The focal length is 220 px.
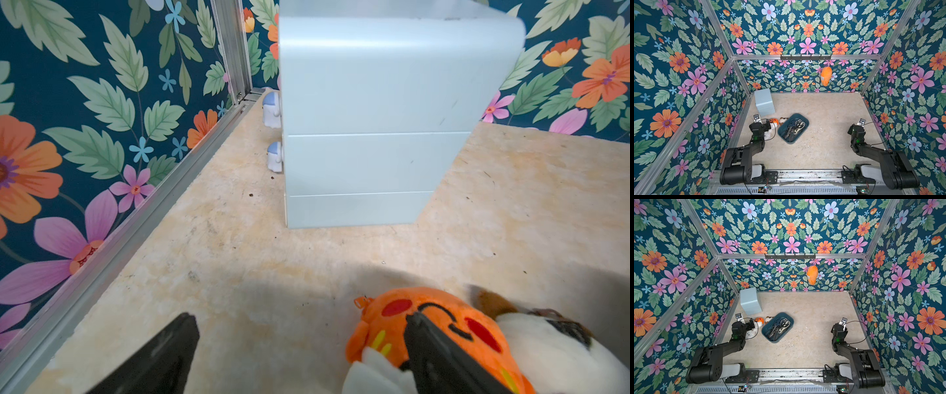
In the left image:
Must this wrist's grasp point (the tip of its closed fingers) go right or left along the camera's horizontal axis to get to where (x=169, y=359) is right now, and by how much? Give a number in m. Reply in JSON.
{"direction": "left", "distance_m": 0.046}

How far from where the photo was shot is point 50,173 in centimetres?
21.0

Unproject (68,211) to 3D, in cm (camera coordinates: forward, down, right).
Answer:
(22.7, 1.3, -24.6)

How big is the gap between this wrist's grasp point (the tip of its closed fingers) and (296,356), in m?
0.09

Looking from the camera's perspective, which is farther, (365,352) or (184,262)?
(184,262)

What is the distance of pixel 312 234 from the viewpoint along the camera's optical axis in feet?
0.75

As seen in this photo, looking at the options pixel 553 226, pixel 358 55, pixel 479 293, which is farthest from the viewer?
pixel 553 226

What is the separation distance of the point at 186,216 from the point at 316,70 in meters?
0.21

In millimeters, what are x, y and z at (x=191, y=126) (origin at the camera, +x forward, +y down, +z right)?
(369, -113, -190)

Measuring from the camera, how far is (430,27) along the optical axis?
0.376 feet

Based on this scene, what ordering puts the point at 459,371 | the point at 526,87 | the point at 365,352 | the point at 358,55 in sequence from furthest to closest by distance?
the point at 526,87 → the point at 365,352 → the point at 358,55 → the point at 459,371

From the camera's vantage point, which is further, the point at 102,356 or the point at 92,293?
the point at 92,293

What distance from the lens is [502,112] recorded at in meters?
0.40

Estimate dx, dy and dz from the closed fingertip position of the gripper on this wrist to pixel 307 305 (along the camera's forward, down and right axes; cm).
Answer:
(9.0, 3.3, 0.2)

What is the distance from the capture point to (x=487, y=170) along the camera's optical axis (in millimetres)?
302

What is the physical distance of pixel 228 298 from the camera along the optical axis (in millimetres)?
188

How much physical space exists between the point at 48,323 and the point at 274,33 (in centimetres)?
47.0

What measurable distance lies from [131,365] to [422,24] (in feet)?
0.59

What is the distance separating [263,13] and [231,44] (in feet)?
0.25

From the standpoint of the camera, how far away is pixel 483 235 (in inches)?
9.20

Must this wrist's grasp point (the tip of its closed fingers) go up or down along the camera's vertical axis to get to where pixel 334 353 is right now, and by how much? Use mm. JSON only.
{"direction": "down", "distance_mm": 57}

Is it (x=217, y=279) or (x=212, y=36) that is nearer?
(x=217, y=279)

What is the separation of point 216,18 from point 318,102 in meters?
0.37

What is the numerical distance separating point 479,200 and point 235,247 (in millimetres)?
289

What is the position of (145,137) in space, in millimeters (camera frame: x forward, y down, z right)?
(295, -77, -215)

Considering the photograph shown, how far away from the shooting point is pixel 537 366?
0.447 ft

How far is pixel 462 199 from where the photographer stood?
10.48 inches
